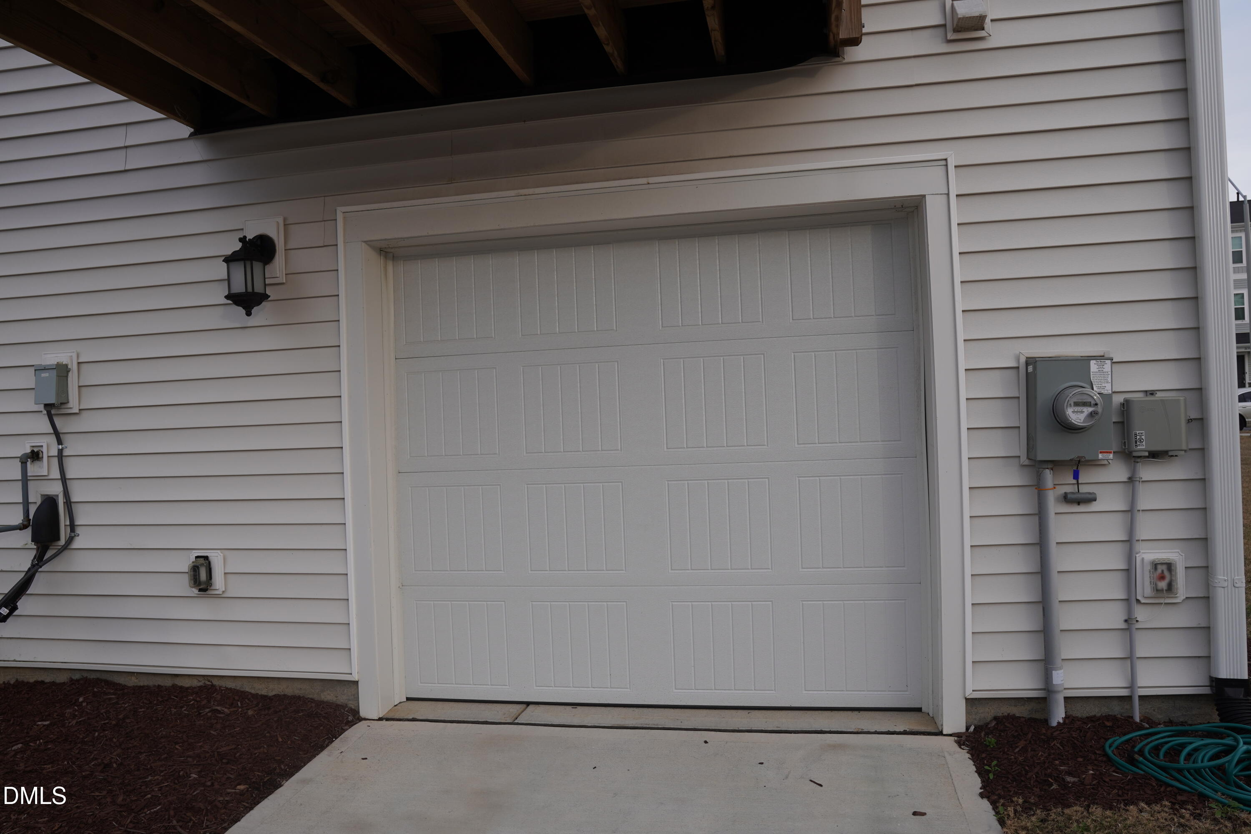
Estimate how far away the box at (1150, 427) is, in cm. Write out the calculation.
Endpoints: (1124, 427), (1186, 427)
True span ≈ 23.4 cm
Span in pixels = 1186 - 1124 = 62 px
Focal length ≈ 830 px
Depth = focal length * true span / span in pixels = 830 * 23.4 / 62 = 313.3 cm
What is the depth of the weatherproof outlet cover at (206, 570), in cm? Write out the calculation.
Endpoints: (206, 551), (206, 594)
True span ≈ 20.2 cm
Span in pixels = 594 - 551 = 43 px
Depth = focal length * true span / span in pixels = 830 * 20.2 / 43 = 389.9 cm
